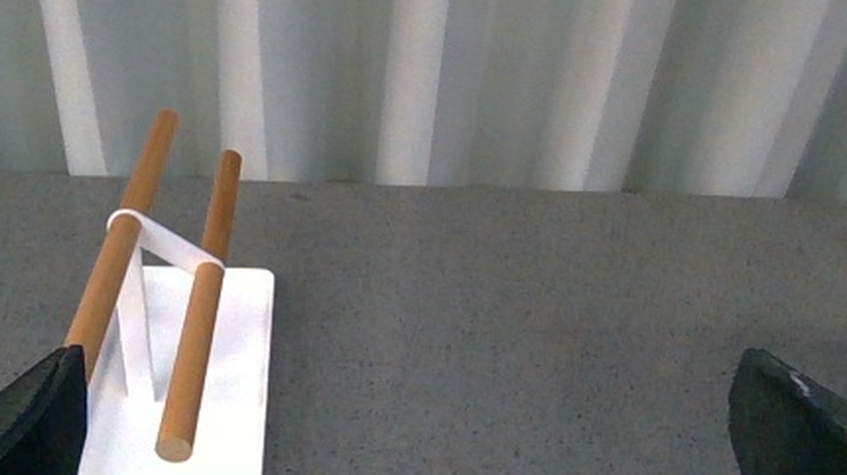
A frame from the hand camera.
Operator: What is the current distance between the fingertips and the thin white crosspiece @ column 166, row 243 (m)? A rough figure will do. Reply in plain English.
Robot: It's 0.31 m.
